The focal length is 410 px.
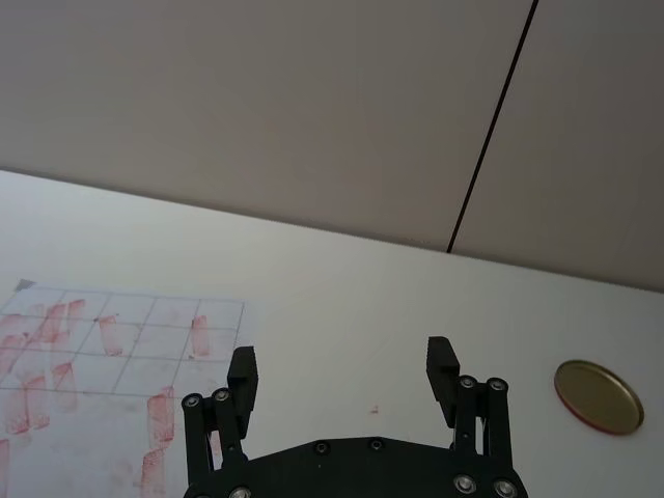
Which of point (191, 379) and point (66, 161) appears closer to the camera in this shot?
point (191, 379)

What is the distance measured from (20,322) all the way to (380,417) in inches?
11.57

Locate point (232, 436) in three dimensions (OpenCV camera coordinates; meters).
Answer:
(-0.033, 0.063, 0.137)

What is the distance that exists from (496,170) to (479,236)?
0.251ft

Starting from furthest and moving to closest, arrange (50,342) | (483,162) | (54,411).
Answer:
(483,162) → (50,342) → (54,411)

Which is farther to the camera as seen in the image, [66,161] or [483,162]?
[66,161]

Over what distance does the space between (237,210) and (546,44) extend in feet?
1.099

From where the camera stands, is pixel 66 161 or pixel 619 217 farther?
pixel 66 161

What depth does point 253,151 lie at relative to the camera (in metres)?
0.421

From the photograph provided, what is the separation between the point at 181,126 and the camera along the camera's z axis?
16.43 inches

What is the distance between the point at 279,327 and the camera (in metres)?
0.351

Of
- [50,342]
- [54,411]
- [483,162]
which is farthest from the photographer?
[483,162]

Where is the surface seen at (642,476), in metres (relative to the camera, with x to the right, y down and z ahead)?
(0.220, 0.161, 0.287)

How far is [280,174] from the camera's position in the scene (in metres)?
0.433

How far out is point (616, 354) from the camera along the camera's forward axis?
36.6cm

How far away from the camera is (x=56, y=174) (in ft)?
1.574

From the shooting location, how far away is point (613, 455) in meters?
0.296

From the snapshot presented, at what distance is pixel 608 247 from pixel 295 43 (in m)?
0.366

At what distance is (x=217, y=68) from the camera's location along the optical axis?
376 mm

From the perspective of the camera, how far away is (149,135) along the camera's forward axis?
16.94 inches

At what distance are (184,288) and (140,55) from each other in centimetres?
22.3

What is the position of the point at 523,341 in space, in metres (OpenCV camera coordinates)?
(0.173, 0.083, 0.366)

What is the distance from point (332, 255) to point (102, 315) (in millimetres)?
216
